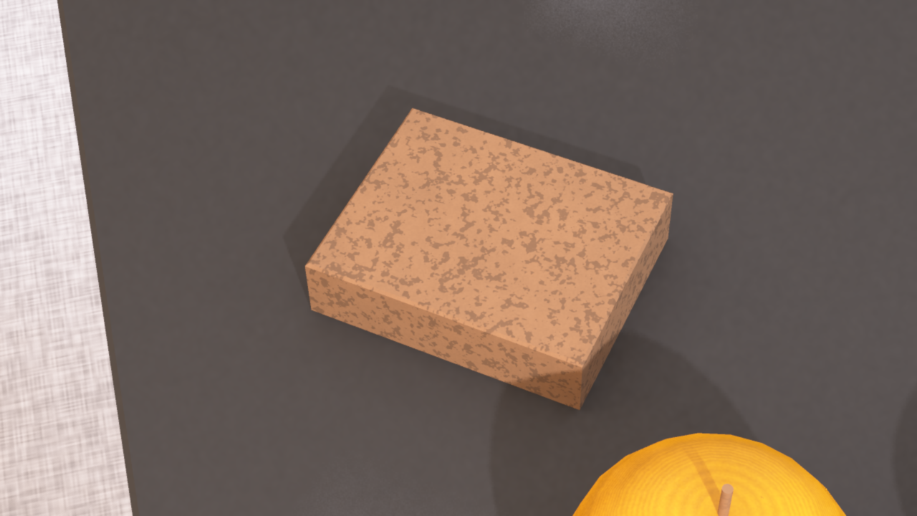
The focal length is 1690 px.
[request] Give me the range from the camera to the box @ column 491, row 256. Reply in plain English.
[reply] I'd estimate 18.8 in.
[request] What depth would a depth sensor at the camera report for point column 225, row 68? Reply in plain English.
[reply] Depth: 22.1 in.
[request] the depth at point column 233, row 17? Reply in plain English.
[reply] About 22.7 in.
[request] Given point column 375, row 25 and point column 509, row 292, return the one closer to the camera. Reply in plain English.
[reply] Should be point column 509, row 292.
